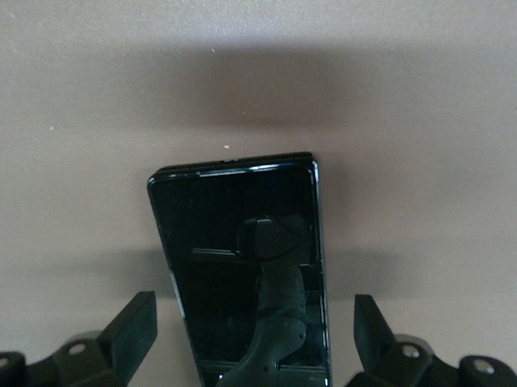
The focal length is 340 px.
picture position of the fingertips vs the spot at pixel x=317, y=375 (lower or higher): higher
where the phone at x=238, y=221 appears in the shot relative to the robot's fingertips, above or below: above
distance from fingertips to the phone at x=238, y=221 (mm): 47
